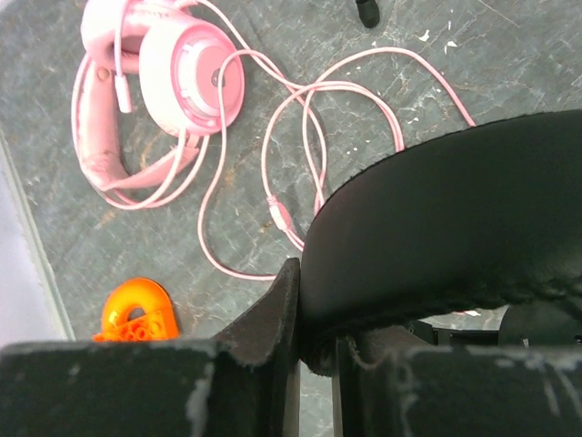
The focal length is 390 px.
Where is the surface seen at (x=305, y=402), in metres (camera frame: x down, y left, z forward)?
(0.177, -0.014, 0.375)

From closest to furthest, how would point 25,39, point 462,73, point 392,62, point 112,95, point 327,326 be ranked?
1. point 327,326
2. point 462,73
3. point 392,62
4. point 112,95
5. point 25,39

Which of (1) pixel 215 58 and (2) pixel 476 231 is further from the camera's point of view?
(1) pixel 215 58

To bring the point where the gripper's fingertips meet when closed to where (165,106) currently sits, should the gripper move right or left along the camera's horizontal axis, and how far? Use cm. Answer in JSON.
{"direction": "left", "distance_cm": 11.5}

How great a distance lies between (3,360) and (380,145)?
34.9cm

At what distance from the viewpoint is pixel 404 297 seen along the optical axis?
0.219 feet

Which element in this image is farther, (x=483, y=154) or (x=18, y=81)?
(x=18, y=81)

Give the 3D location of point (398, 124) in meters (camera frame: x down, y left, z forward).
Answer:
(-0.085, -0.098, 0.348)

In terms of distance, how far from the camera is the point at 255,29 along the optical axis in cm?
40.9

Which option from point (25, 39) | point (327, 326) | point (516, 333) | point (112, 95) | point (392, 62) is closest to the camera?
point (327, 326)

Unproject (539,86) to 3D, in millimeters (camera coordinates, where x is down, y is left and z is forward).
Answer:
(-110, -207, 310)

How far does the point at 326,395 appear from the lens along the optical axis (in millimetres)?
368

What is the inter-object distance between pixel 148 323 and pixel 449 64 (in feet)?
1.276

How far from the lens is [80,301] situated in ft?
1.583

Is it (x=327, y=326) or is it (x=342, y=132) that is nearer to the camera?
(x=327, y=326)

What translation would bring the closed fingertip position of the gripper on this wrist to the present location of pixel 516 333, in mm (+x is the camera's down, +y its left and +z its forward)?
(32, -91, 18)

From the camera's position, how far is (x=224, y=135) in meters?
0.369

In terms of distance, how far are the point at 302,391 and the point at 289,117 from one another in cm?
26.7

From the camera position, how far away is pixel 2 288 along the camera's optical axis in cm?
52.0

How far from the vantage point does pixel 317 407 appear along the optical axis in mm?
370

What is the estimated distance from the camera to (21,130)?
1.740 ft

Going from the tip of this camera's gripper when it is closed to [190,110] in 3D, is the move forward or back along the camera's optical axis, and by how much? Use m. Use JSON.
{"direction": "forward", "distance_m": 0.203}

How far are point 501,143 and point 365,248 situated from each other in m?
0.030

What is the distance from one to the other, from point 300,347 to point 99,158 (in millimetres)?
408

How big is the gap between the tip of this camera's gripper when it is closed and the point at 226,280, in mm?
276

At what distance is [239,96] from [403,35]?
0.166 meters

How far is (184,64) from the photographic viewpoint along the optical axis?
1.091 ft
